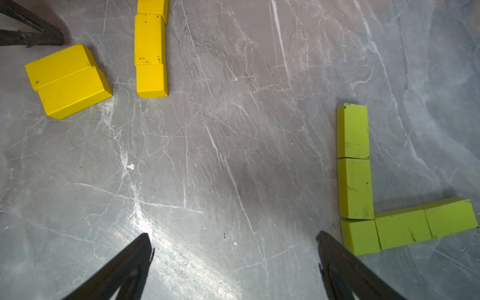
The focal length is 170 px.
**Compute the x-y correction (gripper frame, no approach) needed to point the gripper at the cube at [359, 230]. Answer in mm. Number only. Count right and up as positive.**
+130, -65

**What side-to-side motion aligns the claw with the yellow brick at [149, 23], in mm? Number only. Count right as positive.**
-102

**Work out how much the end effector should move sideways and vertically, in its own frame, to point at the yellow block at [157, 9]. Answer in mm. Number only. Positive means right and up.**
-94, +134

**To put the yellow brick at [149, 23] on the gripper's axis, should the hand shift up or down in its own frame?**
up

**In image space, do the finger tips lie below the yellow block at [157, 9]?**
yes

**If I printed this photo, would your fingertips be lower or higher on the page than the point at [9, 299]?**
higher

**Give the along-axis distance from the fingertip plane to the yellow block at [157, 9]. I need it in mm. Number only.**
183

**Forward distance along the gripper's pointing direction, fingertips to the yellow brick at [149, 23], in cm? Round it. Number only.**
17

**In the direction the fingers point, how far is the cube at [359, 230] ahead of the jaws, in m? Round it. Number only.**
0.06

